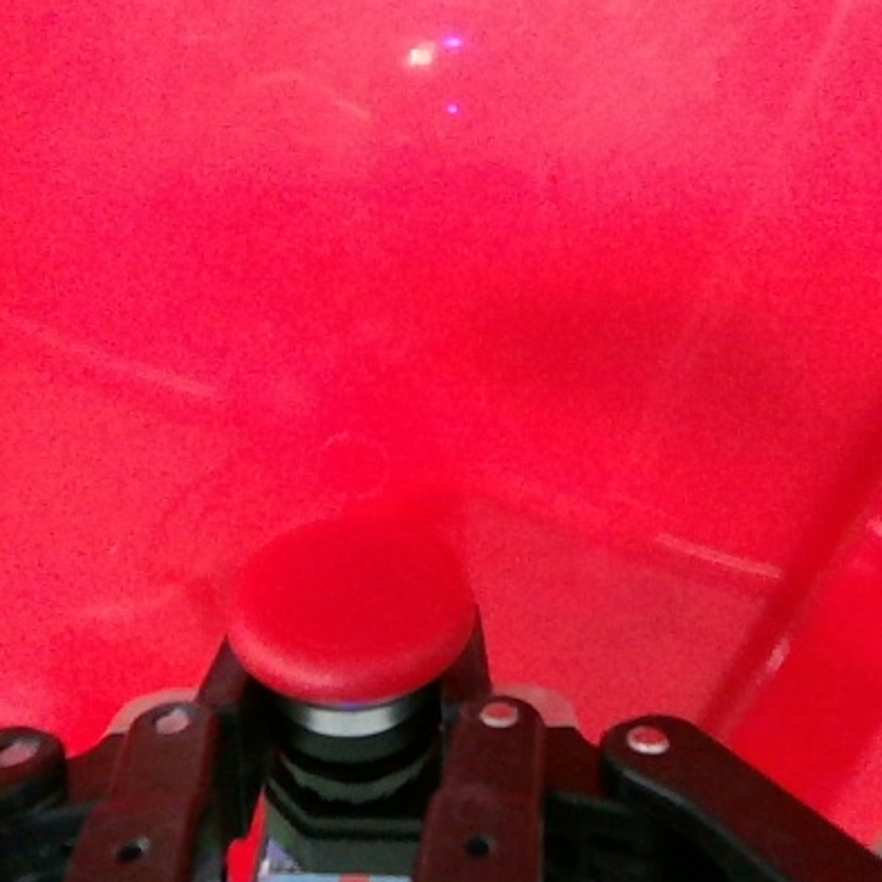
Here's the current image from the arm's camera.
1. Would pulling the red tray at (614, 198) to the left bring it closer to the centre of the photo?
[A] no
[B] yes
B
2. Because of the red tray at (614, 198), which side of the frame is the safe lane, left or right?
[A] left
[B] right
A
